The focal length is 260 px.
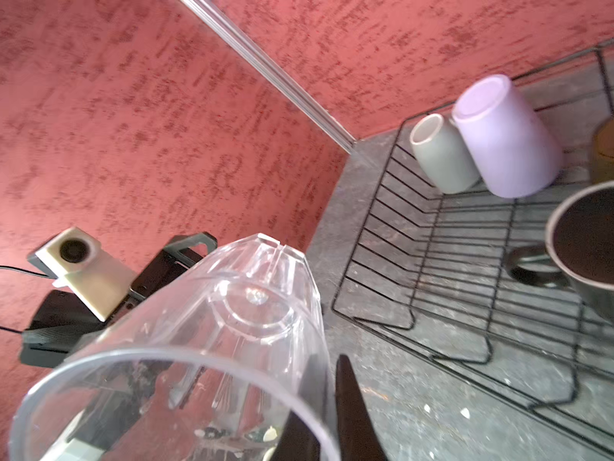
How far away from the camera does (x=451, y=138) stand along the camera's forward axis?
1.139 feet

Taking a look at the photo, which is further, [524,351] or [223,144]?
[223,144]

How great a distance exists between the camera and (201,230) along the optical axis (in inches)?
27.05

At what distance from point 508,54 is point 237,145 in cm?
61.0

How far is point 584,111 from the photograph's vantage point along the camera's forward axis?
0.320 meters

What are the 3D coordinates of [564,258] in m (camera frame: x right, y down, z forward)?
(0.195, 0.020, 0.183)

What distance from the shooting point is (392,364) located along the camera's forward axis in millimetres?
394

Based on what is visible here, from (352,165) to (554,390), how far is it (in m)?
0.630

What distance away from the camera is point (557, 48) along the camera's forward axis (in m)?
0.360

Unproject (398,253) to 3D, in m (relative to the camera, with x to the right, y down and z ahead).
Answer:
(0.173, 0.040, 0.476)

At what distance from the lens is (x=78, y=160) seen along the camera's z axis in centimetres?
56.8

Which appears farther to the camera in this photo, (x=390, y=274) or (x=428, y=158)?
(x=390, y=274)

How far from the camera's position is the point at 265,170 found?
75.4 cm

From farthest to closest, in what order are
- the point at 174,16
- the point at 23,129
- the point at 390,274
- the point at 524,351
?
the point at 174,16
the point at 23,129
the point at 390,274
the point at 524,351

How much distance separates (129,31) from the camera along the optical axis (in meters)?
0.587

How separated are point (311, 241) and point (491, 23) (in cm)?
63.5

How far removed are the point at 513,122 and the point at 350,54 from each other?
1.357 feet
